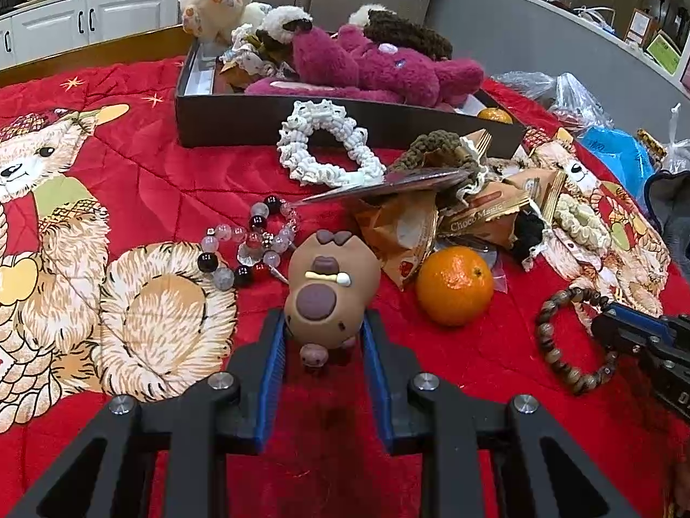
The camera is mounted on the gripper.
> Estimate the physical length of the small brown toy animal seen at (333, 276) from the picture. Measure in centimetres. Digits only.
5.0
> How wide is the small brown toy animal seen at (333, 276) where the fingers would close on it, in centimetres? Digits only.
2.7
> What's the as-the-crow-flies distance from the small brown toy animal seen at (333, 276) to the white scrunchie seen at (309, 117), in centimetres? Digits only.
13.0
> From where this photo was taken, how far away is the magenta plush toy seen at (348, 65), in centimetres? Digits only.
23.8
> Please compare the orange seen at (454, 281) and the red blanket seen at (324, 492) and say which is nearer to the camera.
red blanket
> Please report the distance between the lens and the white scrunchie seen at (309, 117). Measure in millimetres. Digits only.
208
